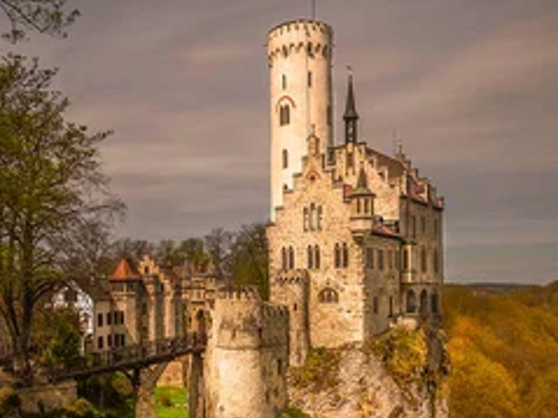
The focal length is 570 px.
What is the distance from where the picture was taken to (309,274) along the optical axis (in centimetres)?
2978

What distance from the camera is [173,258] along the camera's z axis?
63377 mm

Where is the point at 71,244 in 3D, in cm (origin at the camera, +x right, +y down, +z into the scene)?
(-822, 145, 2164)

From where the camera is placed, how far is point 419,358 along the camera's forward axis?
30241 mm

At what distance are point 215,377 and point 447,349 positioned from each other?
1816 cm

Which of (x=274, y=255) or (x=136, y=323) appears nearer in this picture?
(x=274, y=255)

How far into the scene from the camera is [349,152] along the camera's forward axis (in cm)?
3461

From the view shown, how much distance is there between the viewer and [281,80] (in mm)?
35383

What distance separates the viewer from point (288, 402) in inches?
1068

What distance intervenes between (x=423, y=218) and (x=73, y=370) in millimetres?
25023

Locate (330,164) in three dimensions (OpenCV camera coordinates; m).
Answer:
(2.61, -2.13, 32.18)

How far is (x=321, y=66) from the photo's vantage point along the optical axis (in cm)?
3516

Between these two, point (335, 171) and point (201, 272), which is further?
point (201, 272)

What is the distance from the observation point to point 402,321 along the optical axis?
32.9 m

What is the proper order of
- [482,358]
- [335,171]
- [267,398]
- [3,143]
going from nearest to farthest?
[3,143], [267,398], [335,171], [482,358]

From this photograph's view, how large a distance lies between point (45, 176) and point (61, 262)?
11.4ft

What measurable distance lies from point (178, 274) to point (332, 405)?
24769 mm

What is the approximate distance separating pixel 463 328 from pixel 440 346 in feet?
24.5

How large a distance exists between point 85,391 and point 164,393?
7802 millimetres

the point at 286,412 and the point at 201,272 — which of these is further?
the point at 201,272

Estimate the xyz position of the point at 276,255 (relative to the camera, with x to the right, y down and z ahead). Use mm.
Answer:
(-254, 2716, 30819)

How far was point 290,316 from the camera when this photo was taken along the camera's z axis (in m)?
28.2

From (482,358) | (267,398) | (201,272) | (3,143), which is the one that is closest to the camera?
(3,143)
